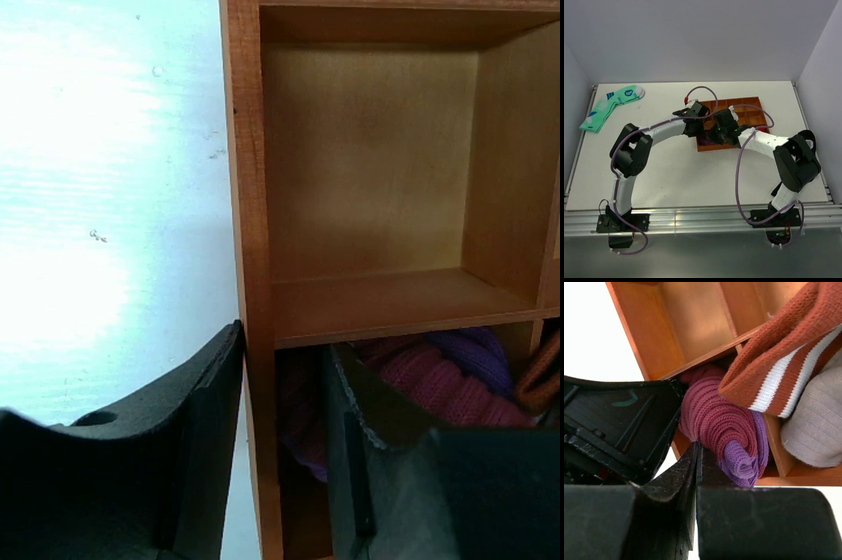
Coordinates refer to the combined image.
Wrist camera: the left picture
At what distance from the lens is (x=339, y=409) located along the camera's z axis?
99 millimetres

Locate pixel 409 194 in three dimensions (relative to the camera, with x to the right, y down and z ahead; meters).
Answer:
(0.047, -0.031, 0.166)

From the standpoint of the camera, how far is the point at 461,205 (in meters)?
0.169

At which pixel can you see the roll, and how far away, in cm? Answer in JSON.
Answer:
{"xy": [433, 380], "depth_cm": 14.1}

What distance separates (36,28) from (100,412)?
0.120 meters

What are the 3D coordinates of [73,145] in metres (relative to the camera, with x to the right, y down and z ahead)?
(-0.066, -0.043, 0.148)

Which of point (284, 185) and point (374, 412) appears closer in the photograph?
point (374, 412)

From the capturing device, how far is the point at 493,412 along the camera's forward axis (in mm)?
138

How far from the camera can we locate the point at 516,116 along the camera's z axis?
0.463 ft

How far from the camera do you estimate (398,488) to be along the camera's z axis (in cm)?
4.8

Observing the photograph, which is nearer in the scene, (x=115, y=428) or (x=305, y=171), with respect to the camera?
(x=115, y=428)

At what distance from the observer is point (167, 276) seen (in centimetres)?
16.4

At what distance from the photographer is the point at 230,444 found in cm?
13.1

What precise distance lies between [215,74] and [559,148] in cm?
10.6

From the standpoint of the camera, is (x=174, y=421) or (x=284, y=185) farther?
(x=284, y=185)

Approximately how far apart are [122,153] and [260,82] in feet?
0.208

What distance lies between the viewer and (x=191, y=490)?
0.087m

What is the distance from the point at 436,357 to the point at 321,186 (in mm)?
70
